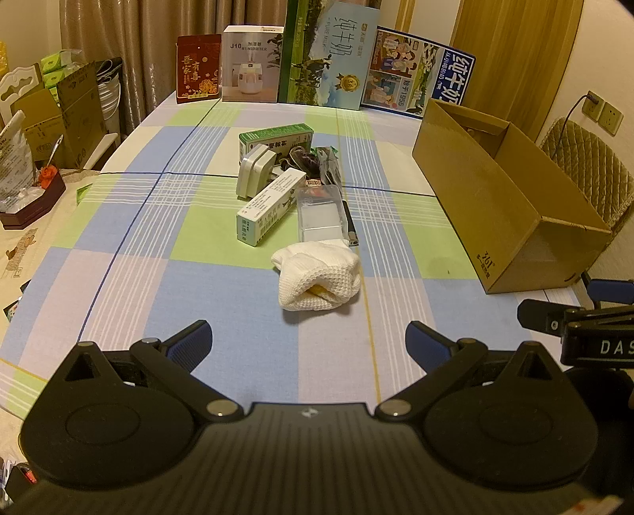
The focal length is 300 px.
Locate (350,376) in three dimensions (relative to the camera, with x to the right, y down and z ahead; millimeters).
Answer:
(38, 116, 254)

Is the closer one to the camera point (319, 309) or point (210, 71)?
point (319, 309)

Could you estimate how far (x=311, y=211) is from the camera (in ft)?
1.31

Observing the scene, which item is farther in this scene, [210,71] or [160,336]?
[210,71]

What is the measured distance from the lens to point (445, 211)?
447mm

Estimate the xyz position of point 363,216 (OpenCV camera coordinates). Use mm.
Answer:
(75, -48, 408)

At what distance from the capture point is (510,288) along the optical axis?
0.33m

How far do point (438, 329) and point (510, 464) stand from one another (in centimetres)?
28.5

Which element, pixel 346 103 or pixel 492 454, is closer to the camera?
pixel 492 454

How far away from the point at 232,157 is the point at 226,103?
261 mm

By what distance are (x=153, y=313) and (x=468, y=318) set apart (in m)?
0.35

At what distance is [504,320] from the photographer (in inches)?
12.21

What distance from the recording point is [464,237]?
0.39m

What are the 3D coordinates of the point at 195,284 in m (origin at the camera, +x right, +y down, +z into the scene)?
(-0.122, 0.036, 0.299)

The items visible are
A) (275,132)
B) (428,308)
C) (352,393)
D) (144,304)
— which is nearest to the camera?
(352,393)

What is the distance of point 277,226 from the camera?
373 millimetres

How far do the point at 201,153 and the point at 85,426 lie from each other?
496mm

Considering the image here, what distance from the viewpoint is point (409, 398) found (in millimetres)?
63

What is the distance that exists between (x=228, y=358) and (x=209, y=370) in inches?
0.85

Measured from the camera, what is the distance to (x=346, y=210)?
1.335ft

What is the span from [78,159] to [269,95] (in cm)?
89.3

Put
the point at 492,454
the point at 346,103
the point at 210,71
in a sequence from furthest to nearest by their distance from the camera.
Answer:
the point at 346,103 > the point at 210,71 > the point at 492,454

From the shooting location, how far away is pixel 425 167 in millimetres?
504
